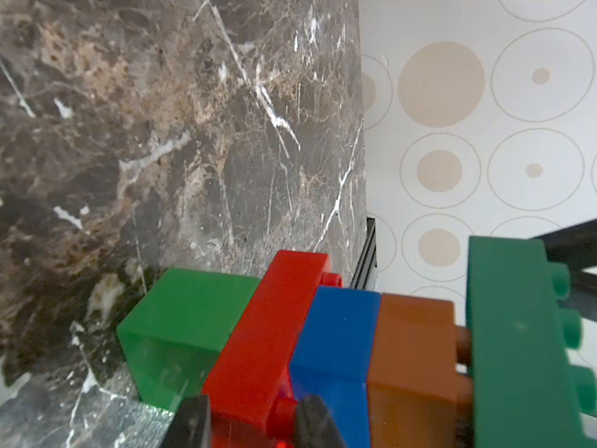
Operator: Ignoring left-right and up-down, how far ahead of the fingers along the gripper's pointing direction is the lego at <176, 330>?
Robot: 3 centimetres
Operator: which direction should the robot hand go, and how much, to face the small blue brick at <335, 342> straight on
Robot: right: 2 centimetres, up: 1 centimetre
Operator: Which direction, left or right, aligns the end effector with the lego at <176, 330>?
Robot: left
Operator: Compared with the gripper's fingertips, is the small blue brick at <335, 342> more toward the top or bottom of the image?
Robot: top
